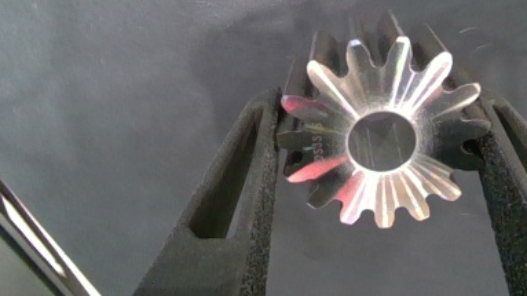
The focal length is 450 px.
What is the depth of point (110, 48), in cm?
17.3
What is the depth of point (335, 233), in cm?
21.6
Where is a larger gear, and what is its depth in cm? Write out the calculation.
Location: (361, 119)
Opposite edges: (283, 147), (474, 100)
Span in pixels = √((474 - 283)² + (147 - 100)²) = 197 px
Actual span ≈ 4.5 cm
Depth = focal length · actual span / span in pixels = 450 · 4.5 / 197 = 10.3 cm
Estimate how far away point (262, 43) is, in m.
0.17
